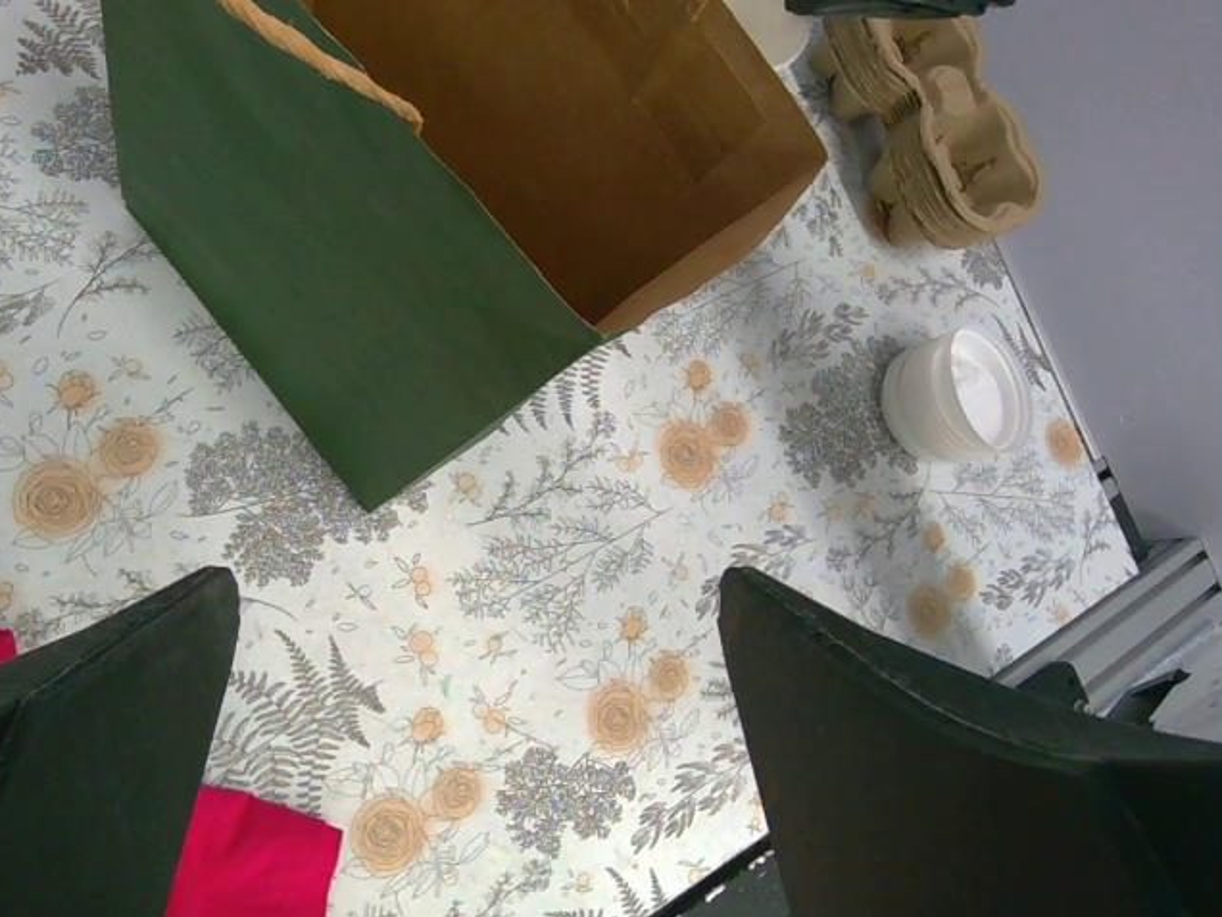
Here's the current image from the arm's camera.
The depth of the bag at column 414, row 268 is 25 centimetres.
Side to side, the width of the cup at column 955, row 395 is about 11 centimetres.
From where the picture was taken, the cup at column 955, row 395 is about 56 centimetres away.
